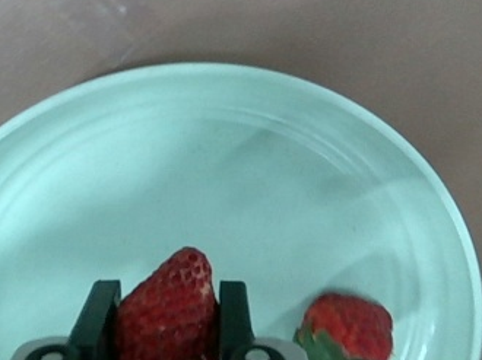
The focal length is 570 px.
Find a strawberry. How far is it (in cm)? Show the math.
Location: (167, 319)
Opposite edges: (114, 326), (216, 326)
Span in the image = 216 - 114 = 102 px
Physical span: about 2.5 cm
Distance = focal length * physical span / span in the image = 570 * 2.5 / 102 = 14.0 cm
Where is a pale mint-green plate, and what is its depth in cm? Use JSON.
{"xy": [251, 166], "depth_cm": 19.3}
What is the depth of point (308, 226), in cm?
19.9
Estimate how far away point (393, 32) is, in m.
0.195
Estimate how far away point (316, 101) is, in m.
0.175
